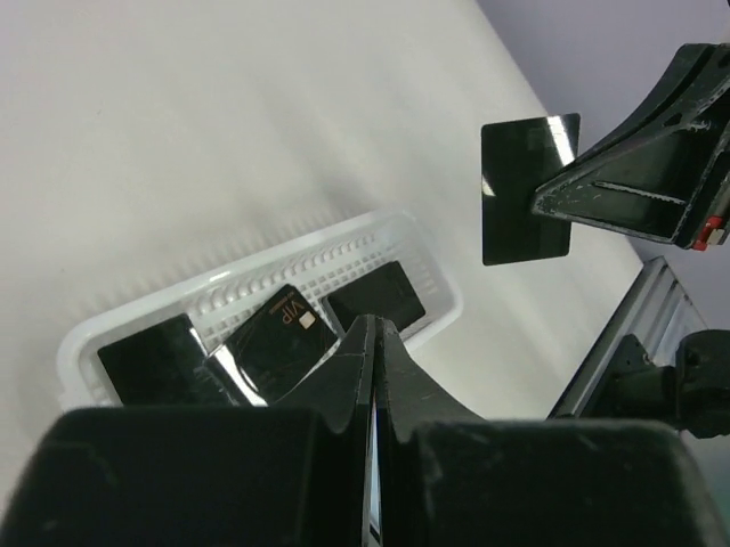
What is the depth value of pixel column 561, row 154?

246mm

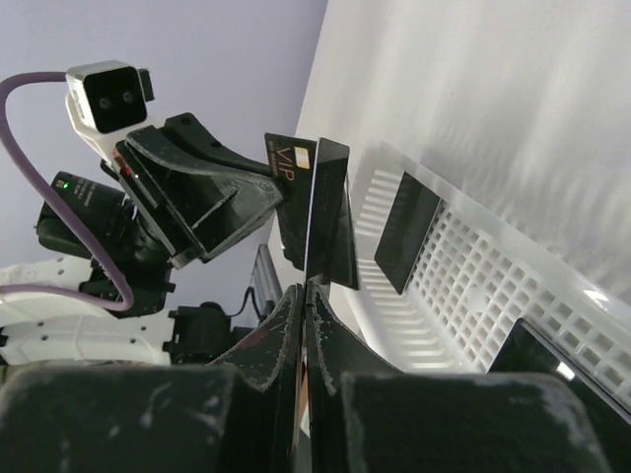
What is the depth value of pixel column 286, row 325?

99mm

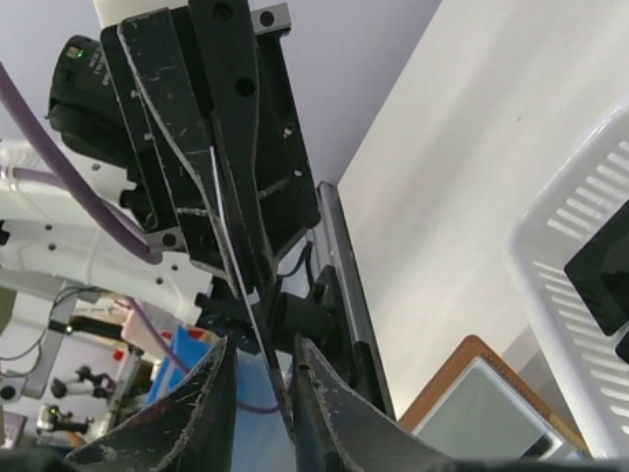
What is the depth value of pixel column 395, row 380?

437mm

